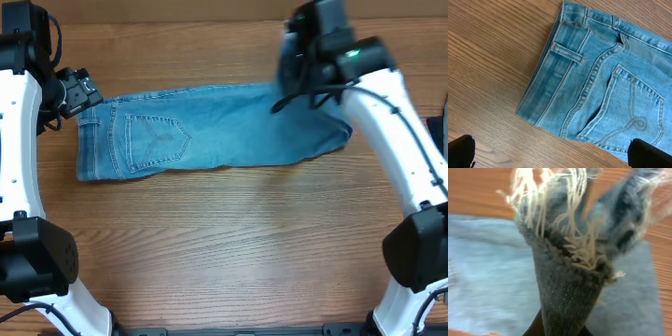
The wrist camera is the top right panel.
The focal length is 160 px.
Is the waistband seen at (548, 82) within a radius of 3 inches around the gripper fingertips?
Nope
